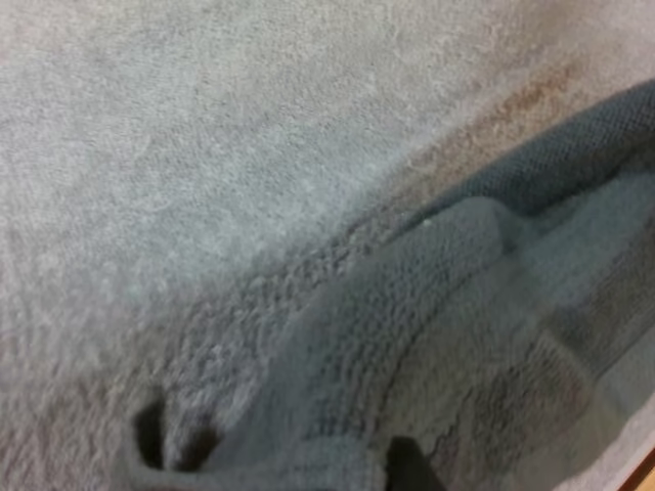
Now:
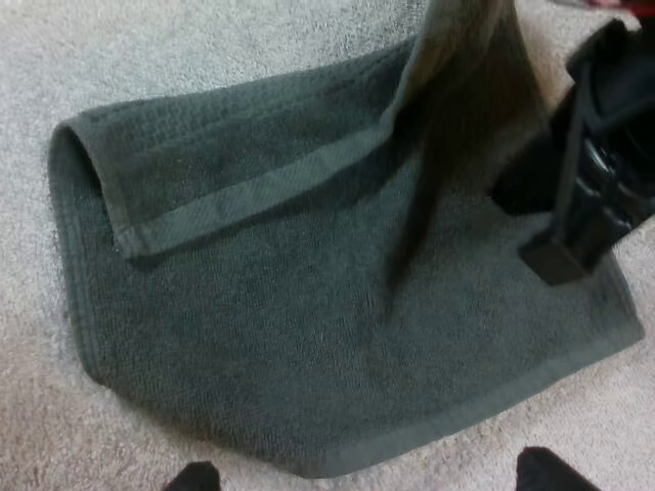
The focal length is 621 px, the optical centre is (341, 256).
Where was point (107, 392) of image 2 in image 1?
out of view
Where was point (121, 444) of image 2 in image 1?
out of view
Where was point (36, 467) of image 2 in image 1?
out of view
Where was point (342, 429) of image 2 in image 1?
out of view
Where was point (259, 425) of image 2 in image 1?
out of view
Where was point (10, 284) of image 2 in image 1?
out of view
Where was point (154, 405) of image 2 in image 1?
out of view
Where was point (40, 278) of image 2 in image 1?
out of view
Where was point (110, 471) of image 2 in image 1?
out of view
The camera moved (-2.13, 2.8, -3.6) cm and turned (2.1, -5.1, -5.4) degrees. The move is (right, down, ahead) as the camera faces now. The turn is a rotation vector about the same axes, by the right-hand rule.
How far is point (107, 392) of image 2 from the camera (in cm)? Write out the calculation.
Match in image 1: out of view, so can't triangulate
Depth ~ 25.2 cm
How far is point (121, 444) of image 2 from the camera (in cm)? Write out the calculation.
Match in image 1: out of view, so can't triangulate
Depth ~ 25.1 cm
